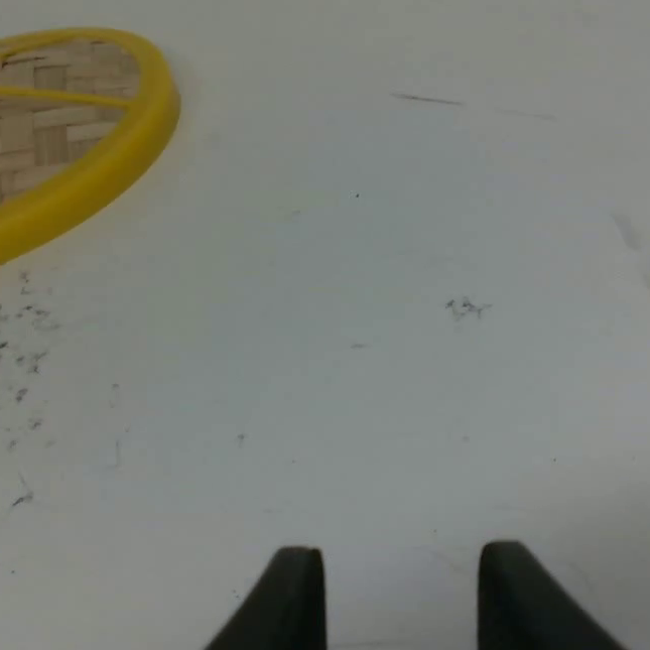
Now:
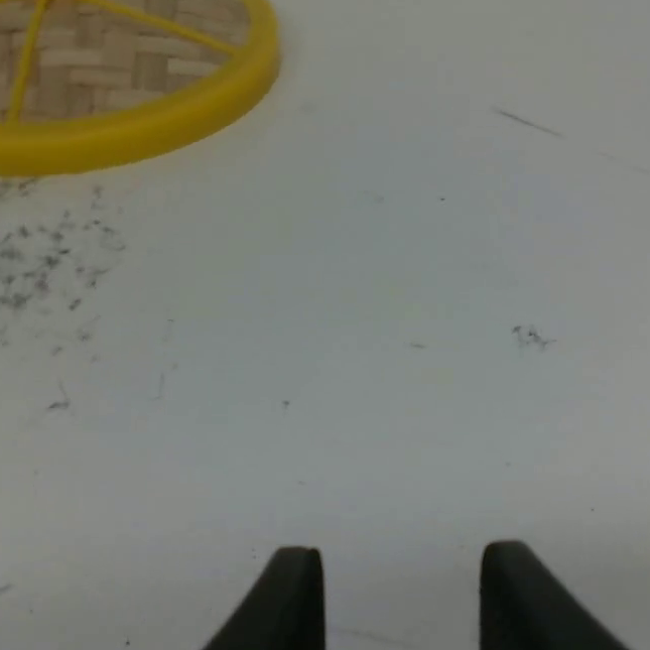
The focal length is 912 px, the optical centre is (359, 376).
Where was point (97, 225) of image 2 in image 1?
[30, 310]
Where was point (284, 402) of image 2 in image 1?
[240, 439]
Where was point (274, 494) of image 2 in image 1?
[246, 533]
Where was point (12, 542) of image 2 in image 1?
[3, 646]
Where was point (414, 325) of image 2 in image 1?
[353, 329]
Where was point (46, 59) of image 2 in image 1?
out of view
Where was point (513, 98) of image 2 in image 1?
[409, 76]
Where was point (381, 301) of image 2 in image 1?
[316, 314]
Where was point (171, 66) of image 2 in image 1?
[71, 134]
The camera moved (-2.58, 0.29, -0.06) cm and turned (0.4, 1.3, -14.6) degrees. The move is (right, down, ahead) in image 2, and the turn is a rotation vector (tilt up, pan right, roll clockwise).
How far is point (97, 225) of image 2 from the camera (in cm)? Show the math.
Same point in image 1: (30, 310)
Lens distortion: small
With the camera's turn undone = (30, 310) rotated by (-0.4, -1.3, 14.6) degrees = (34, 232)
Shift in x = 34 - 97 = -63 px
Pixels from centre = 34 - 359 = -325 px
Depth = (focal length · move right - pixels from centre · move ahead) / shift = (912 · (-2.58) - (-325) · (-0.06)) / (-63) = (-2352.96 - 19.5) / (-63) = -2372.46 / (-63) = 37.7 cm
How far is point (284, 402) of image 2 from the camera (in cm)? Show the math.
Same point in image 1: (240, 439)
Lens distortion: small
With the camera's turn undone = (240, 439) rotated by (-0.4, -1.3, 14.6) degrees = (206, 411)
Shift in x = 206 - 284 = -78 px
Pixels from centre = 206 - 359 = -153 px
Depth = (focal length · move right - pixels from centre · move ahead) / shift = (912 · (-2.58) - (-153) · (-0.06)) / (-78) = (-2352.96 - 9.18) / (-78) = -2362.14 / (-78) = 30.3 cm
